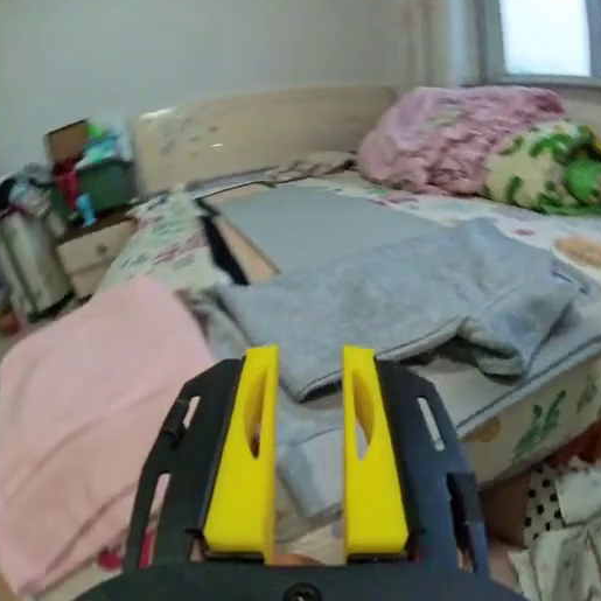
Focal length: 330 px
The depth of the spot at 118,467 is 32.7 cm.
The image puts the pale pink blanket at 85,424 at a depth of 36.3 cm.
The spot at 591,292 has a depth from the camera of 61.5 cm.
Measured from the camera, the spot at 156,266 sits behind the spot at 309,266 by 32.3 cm.
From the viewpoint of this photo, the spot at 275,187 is 245.4 cm away.
